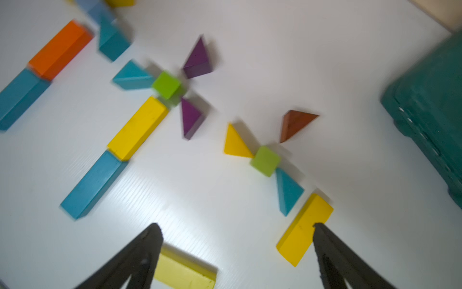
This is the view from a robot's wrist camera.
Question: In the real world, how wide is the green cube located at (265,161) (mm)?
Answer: ~31mm

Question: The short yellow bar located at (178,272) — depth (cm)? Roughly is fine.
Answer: ~21cm

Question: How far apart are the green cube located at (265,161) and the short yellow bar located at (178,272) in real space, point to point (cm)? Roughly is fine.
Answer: ~18cm

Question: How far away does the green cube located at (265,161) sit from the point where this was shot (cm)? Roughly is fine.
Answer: ~21cm

